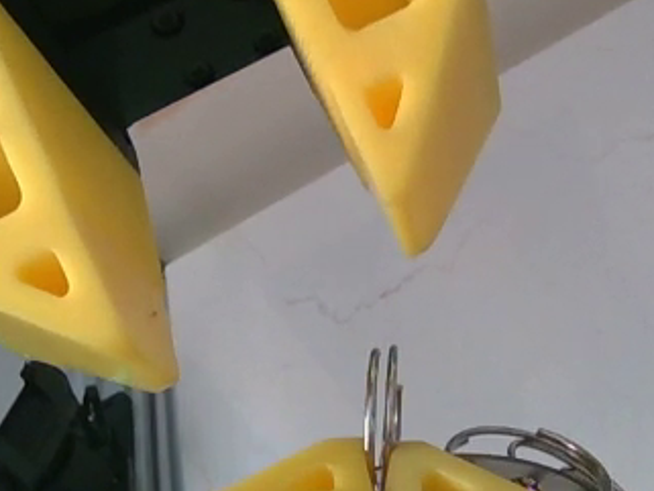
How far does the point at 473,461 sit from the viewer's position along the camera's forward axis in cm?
48.5

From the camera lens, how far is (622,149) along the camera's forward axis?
0.625 meters

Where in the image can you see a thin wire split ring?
[382,412]

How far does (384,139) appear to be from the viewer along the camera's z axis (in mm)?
92

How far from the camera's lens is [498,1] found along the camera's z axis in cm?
79.9

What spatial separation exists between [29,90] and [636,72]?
2.188ft

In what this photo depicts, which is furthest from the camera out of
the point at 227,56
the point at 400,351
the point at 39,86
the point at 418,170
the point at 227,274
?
the point at 227,274

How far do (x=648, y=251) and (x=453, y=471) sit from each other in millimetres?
507

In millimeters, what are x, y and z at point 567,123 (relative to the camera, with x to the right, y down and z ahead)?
(209, -106, 678)

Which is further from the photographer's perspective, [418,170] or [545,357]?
[545,357]

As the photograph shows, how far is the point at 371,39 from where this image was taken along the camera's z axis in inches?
3.74

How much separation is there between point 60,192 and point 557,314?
491mm

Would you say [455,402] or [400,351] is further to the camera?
[400,351]

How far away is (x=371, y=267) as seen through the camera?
671 mm

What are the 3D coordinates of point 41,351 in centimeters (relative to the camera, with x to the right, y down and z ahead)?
(-3.5, 1.3, 10.1)

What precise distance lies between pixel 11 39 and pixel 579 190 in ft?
1.838

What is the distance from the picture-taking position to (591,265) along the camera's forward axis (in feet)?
1.840

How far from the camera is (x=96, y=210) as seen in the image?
0.358 ft
